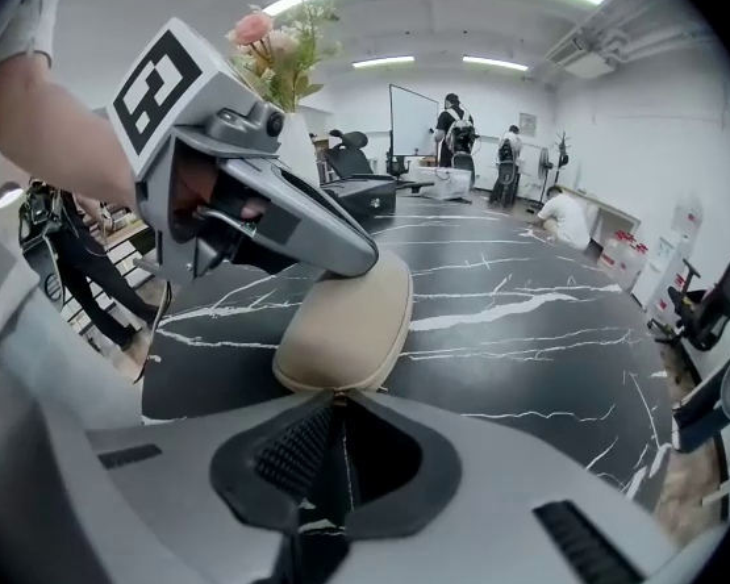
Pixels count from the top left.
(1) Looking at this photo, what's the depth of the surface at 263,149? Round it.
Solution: 11 cm.
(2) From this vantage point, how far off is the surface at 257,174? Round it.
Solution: 8 cm.
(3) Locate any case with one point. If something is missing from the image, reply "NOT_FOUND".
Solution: 345,315
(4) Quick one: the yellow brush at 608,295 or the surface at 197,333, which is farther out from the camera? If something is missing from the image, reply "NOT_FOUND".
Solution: NOT_FOUND
